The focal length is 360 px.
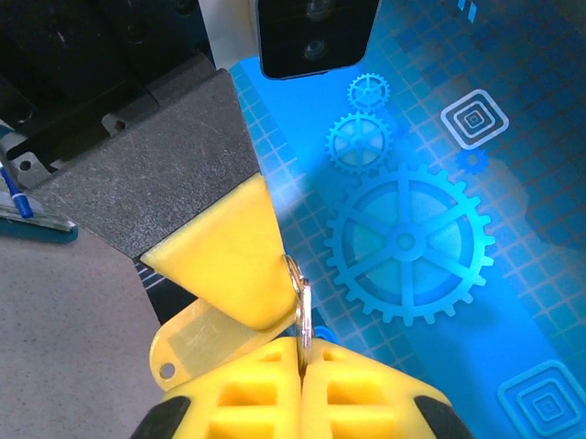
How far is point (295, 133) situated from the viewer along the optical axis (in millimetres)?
717

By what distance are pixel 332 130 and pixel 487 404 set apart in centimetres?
54.5

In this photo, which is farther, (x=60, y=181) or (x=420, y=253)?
(x=420, y=253)

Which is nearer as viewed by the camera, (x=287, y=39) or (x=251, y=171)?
(x=251, y=171)

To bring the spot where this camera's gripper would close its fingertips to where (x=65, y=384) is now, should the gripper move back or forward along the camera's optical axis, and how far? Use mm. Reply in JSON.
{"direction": "forward", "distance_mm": 364}

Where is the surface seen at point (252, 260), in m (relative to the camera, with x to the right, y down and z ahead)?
(-0.010, 0.009, 0.089)

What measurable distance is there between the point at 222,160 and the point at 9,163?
57 millimetres

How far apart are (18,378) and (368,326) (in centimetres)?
50.1

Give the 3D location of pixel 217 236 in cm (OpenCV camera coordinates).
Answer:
(-1.8, 0.3, 8.4)

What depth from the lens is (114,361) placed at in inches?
21.64

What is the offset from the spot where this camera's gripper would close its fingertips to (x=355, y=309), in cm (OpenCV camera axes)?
(10.8, 12.0, 54.8)

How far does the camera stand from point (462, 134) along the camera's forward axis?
2.129ft

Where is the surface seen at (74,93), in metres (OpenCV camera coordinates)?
(-0.058, -0.034, 0.094)

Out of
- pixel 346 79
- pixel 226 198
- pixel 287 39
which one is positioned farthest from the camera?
pixel 346 79

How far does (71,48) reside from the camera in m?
0.085

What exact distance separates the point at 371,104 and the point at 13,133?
0.672m

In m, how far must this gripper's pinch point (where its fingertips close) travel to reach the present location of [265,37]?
0.101

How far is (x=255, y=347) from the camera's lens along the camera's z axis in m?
0.093

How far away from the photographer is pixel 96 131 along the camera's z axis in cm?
10.1

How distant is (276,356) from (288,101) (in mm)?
706

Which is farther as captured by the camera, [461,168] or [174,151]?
[461,168]

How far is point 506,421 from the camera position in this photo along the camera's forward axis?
0.560m

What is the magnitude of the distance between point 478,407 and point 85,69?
2.242ft

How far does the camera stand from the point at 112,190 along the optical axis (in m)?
0.085

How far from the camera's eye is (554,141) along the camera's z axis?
615 mm

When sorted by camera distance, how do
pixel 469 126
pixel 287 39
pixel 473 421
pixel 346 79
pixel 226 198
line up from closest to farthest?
pixel 226 198
pixel 287 39
pixel 473 421
pixel 469 126
pixel 346 79

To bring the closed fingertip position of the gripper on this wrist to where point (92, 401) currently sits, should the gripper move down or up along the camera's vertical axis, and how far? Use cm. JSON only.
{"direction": "down", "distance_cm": 20.6}
